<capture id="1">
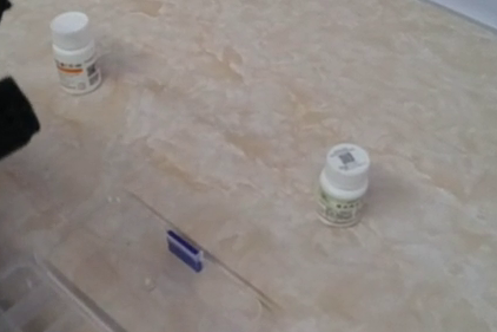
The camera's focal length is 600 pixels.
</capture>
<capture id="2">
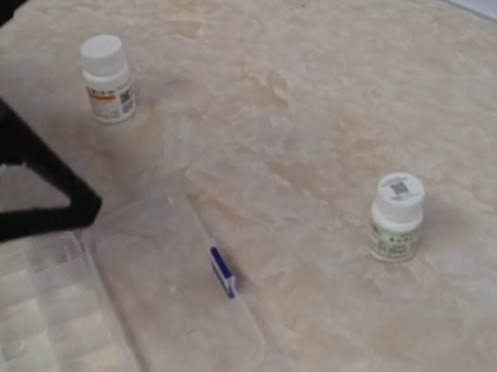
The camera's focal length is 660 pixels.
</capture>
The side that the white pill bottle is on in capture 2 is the left.
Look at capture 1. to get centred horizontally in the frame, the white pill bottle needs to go right.
